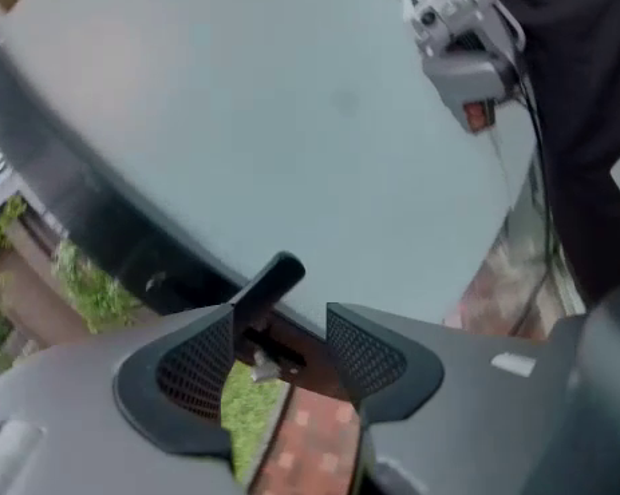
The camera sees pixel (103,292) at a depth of 166 cm.
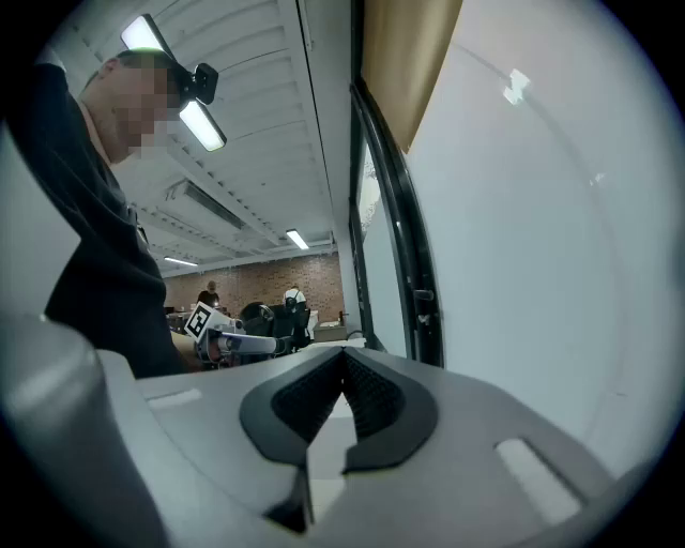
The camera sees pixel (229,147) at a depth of 132 cm.
